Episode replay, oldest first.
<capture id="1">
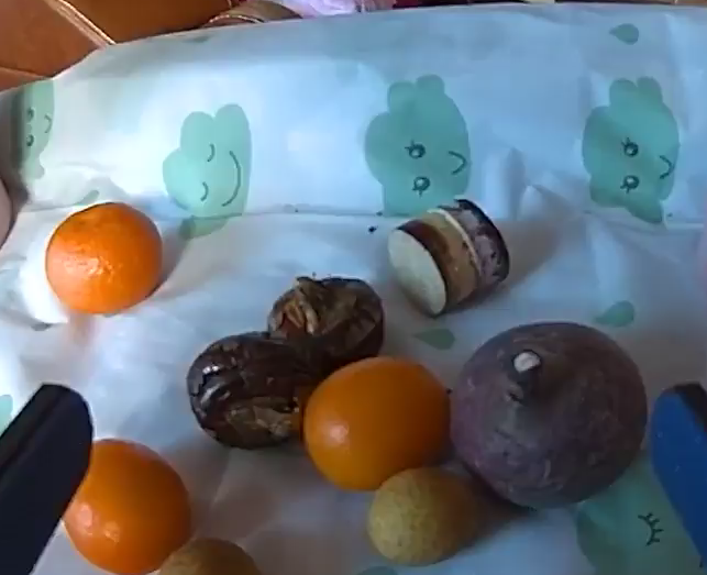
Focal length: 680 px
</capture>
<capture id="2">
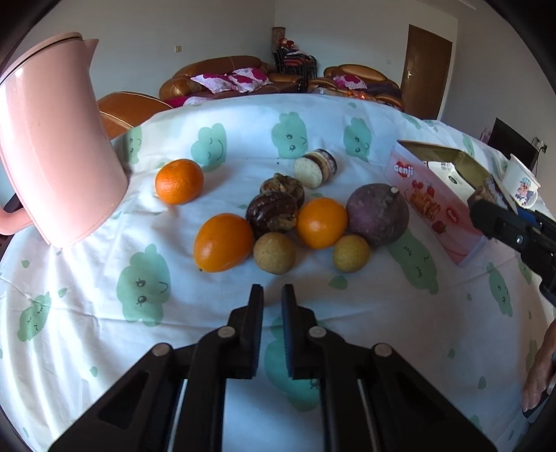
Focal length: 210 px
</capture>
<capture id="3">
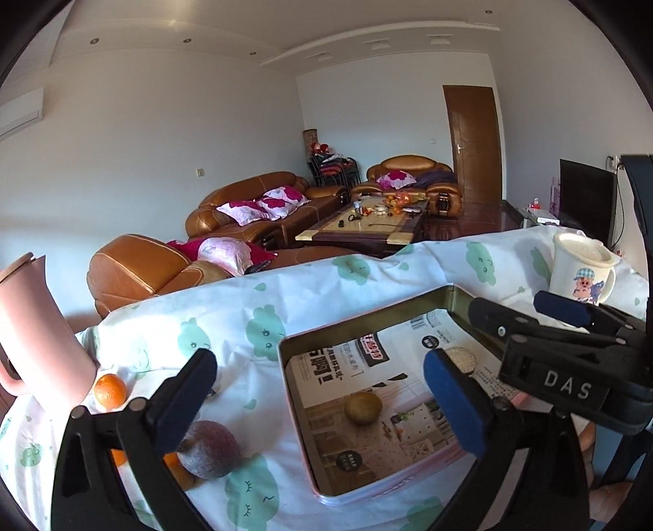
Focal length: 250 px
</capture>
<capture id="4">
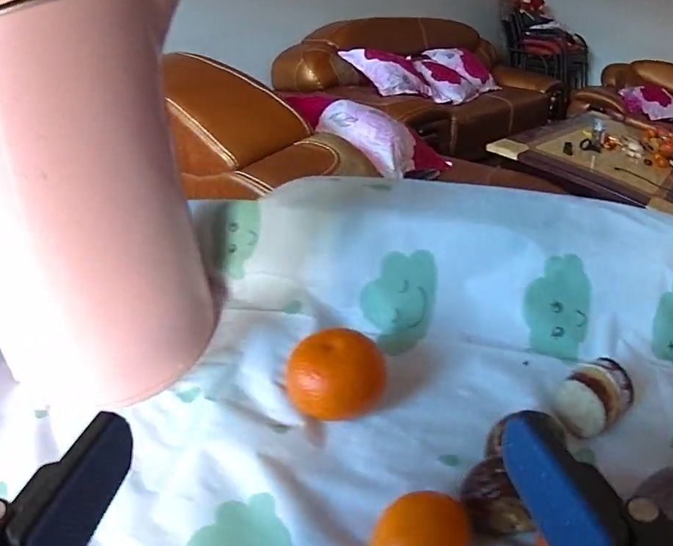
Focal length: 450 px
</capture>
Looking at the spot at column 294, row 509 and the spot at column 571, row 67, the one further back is the spot at column 571, row 67.
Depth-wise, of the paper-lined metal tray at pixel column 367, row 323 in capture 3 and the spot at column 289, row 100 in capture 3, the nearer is the paper-lined metal tray at pixel column 367, row 323 in capture 3.
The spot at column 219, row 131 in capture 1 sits 11.6 in from the camera.
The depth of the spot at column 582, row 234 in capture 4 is 9.6 in.
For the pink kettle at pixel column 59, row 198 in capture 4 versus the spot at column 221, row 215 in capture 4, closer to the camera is the pink kettle at pixel column 59, row 198 in capture 4.
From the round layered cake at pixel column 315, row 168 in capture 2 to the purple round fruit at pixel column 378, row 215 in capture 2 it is 3.1 in.
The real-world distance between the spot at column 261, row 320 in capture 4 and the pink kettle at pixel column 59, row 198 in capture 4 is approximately 5.6 in.
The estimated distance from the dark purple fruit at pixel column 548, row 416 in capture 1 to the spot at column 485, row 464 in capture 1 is 0.8 in.
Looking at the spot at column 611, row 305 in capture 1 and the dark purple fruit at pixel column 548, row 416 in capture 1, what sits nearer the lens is the dark purple fruit at pixel column 548, row 416 in capture 1.
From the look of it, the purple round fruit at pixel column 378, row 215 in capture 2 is 5.1 in from the camera.
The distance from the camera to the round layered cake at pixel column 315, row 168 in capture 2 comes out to 7.2 in.
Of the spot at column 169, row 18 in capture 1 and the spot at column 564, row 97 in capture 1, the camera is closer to the spot at column 564, row 97 in capture 1.
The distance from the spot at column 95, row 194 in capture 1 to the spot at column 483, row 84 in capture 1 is 7.5 in.
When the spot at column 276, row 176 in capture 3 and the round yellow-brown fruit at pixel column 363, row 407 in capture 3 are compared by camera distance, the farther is the spot at column 276, row 176 in capture 3.
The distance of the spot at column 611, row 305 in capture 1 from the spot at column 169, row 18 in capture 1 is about 39.2 in.
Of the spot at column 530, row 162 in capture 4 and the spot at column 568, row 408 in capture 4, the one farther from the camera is the spot at column 530, row 162 in capture 4.
